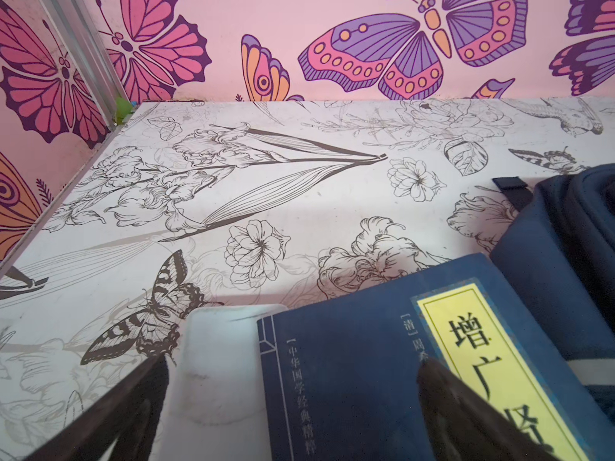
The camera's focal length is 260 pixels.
Q1. Okay, point column 371, row 283 versus point column 321, row 194: which one's closer to the camera?
A1. point column 371, row 283

Q2. what depth is point column 441, row 287 at
A2. 138 mm

Q3. Less than 500 mm between the lens and point column 352, row 261? Return a boolean.
A3. true

